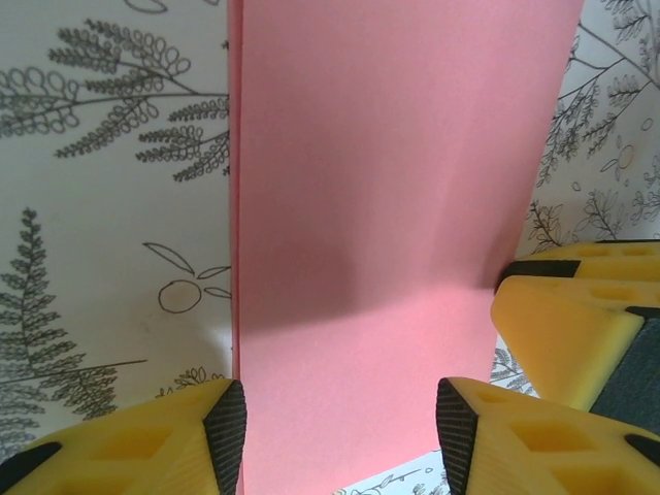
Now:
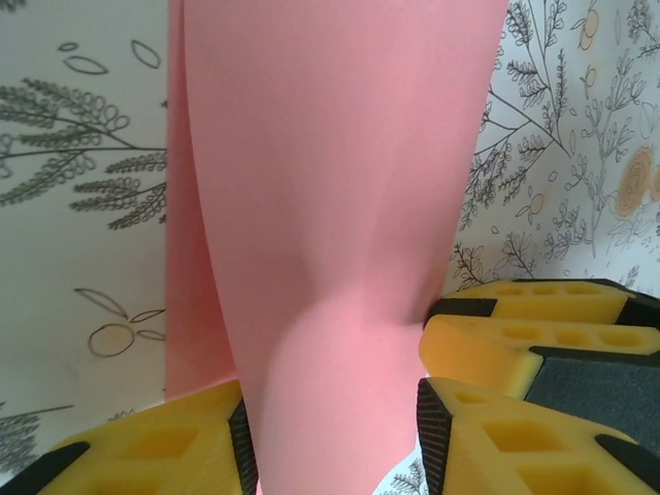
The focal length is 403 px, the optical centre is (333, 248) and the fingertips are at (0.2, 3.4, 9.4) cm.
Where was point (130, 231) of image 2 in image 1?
[194, 183]
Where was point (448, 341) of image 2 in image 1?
[526, 302]
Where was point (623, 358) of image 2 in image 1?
out of view
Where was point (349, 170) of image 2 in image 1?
[418, 117]
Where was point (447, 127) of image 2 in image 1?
[527, 66]
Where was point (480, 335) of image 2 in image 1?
[564, 296]
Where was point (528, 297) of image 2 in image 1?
[617, 258]
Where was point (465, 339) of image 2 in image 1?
[547, 300]
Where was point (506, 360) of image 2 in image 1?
[598, 321]
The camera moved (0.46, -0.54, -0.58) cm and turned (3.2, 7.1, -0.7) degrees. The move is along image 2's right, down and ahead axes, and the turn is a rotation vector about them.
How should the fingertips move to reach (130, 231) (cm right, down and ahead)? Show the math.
Match in image 1: (194, 183)
Lens distortion: small
With the camera's turn undone = (194, 183) rotated by (-3.2, -7.1, 0.7) degrees = (137, 201)
Disparity in y = 201 − 231 = -30 px
Pixels from centre = 201 − 248 = -47 px
Depth = (focal length × move down − pixels from centre × move ahead) / disparity = (403 × (-0.54) − (-47) × (-0.58)) / (-30) = (-217.62 − 27.26) / (-30) = -244.88 / (-30) = 8.2 cm
Right of the camera = (x − centre x) × depth / focal length = (130 − 333) × 8.2 / 403 = -4.1 cm
Down from the camera = (y − centre y) × depth / focal length = (231 − 248) × 8.2 / 403 = -0.3 cm
Offset = (right, down, depth) − fingertips = (-4.1, -0.3, 8.2) − (0.2, 3.4, 9.4) = (-4.3, -3.7, -1.2) cm
Would the fingertips close on that exact spot? no
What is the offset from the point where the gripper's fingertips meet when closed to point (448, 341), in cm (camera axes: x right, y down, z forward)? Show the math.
Match in image 1: (526, 302)
Lens distortion: small
With the camera's turn undone = (526, 302) rotated by (-3.2, -7.1, 0.7) degrees = (468, 324)
Disparity in x = 468 − 448 = 20 px
Pixels from centre = 468 − 333 = 135 px
Depth = (focal length × move right − pixels from centre × move ahead) / disparity = (403 × 0.46 − 135 × (-0.58)) / 20 = (185.38 − (-78.3)) / 20 = 263.68 / 20 = 13.2 cm
Right of the camera = (x − centre x) × depth / focal length = (448 − 333) × 13.2 / 403 = 3.8 cm
Down from the camera = (y − centre y) × depth / focal length = (341 − 248) × 13.2 / 403 = 3.0 cm
Offset = (right, down, depth) − fingertips = (3.8, 3.0, 13.2) − (0.2, 3.4, 9.4) = (3.6, -0.4, 3.8) cm
Would the fingertips close on that exact spot? no
